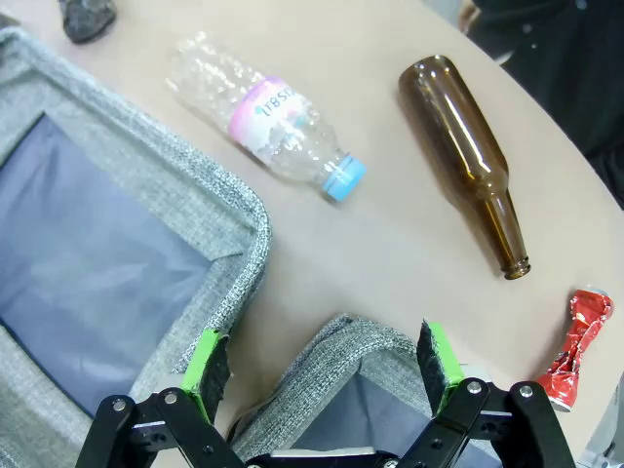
What's the distance to point (375, 74) from the camera position, in centimetres? Round it. Use a full sentence.
The depth of point (375, 74) is 29 cm.
what is distance of point (284, 190) to the camera
Answer in centimetres. Round it. Use a full sentence.
From the viewpoint of this photo, point (284, 190) is 27 cm away.
Range to point (306, 43), in centimetres? Round it. Use a full sentence.
The camera sees point (306, 43) at a depth of 29 cm.
Is the camera more than 10 cm away from point (445, 109)?
Yep.
Is point (25, 253) located more distant from the camera compared to point (485, 347)?
Nope.
